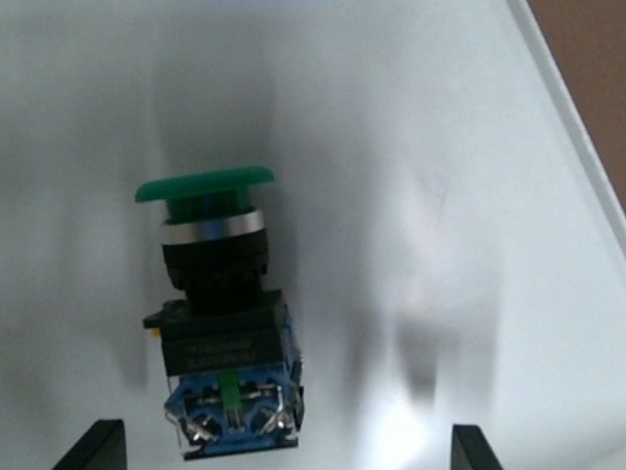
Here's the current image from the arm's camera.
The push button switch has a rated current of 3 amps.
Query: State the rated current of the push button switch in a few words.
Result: 3 amps
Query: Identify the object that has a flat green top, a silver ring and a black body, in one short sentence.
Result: It is a push button switch.
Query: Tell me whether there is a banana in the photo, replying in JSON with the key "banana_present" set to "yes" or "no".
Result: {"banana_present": "no"}
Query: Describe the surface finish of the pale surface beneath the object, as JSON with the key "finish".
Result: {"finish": "smooth and shiny, with blurry reflections"}
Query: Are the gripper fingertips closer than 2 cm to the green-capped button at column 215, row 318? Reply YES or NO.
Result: NO
